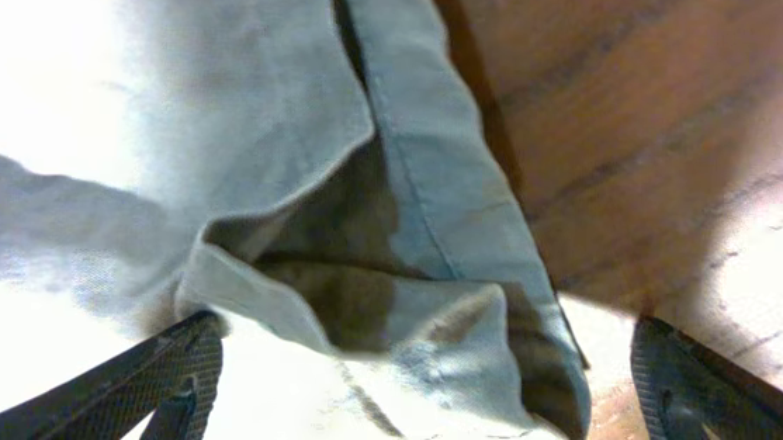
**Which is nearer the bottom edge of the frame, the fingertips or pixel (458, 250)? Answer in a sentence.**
The fingertips are closer to the bottom edge than pixel (458, 250).

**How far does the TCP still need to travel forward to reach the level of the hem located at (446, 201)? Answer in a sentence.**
Along where the gripper points, the separation between its tips and the hem located at (446, 201) is 5 mm.

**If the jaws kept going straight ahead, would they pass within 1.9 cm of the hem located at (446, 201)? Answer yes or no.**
No

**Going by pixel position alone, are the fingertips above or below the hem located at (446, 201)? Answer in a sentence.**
The fingertips appear below the hem located at (446, 201) in the picture.

